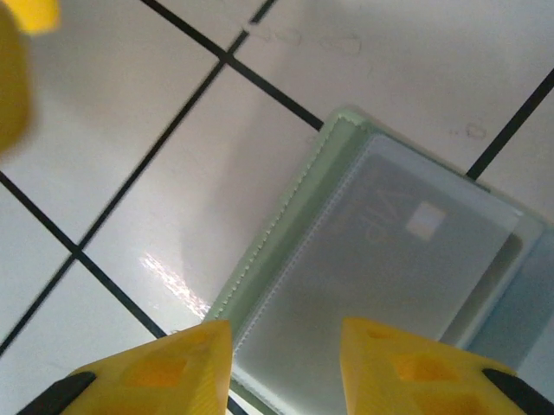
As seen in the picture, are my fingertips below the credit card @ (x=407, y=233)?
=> yes
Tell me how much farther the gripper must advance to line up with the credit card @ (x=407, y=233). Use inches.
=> 1.0 inches
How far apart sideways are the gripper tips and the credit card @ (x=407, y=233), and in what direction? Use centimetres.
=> 3.9 centimetres right
